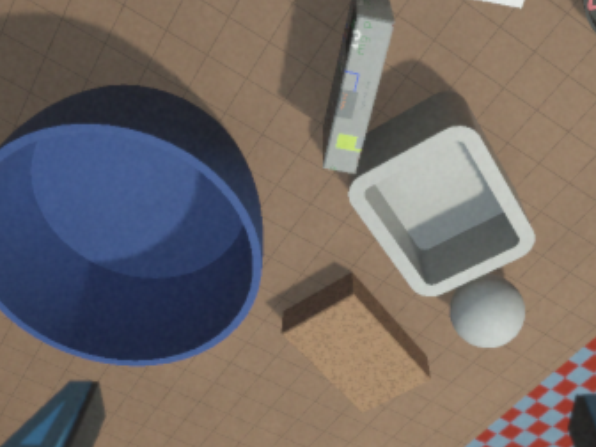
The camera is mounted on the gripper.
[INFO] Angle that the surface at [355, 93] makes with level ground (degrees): 0 deg
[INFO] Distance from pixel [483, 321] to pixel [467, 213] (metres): 0.056 meters
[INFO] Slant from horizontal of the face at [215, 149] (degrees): 86 deg
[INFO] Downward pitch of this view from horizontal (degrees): 57 deg
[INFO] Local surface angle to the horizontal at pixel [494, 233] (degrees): 90 deg
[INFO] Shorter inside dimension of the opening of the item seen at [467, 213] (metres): 0.050 meters
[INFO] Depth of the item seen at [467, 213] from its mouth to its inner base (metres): 0.030 meters
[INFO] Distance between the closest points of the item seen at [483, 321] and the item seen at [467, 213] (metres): 0.018 meters
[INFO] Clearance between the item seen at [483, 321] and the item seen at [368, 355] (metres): 0.032 meters
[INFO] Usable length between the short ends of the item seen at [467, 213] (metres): 0.066 meters
